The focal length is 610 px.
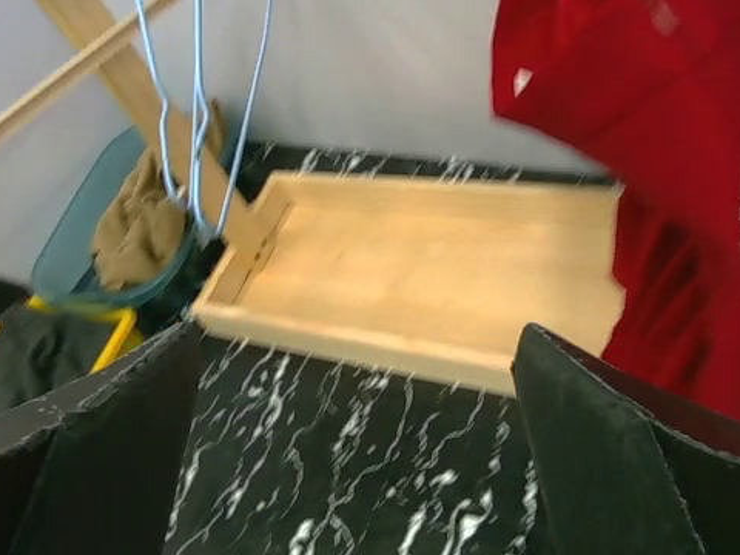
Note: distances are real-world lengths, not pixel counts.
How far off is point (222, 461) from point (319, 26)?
1.717 ft

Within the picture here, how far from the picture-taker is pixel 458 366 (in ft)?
1.973

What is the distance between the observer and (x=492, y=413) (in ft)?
1.980

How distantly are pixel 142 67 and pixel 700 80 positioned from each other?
520 mm

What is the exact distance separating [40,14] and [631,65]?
0.878m

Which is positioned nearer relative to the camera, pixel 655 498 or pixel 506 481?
pixel 655 498

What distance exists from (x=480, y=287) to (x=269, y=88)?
435 millimetres

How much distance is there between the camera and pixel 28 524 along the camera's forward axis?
0.072 metres

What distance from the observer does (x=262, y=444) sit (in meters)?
0.658

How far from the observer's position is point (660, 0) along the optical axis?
0.238m

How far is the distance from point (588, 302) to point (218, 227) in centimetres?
43.5

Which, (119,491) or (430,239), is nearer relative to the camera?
(119,491)

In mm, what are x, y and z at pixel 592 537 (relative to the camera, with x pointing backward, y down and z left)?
(-99, 42, -36)

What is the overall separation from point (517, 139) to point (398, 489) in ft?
1.448

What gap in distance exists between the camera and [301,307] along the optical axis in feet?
2.453

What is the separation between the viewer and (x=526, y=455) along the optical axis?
57.1 centimetres

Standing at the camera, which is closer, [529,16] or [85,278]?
[529,16]

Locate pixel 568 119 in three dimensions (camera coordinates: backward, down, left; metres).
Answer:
(-0.286, -0.075, -0.094)

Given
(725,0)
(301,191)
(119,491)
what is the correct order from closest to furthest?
1. (119,491)
2. (725,0)
3. (301,191)

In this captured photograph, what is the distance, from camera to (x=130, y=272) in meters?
0.750

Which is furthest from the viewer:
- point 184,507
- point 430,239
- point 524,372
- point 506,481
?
point 430,239

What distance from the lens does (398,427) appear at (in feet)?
2.051

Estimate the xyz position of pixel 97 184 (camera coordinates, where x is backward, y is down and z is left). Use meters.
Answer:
(-0.934, -0.147, 0.428)
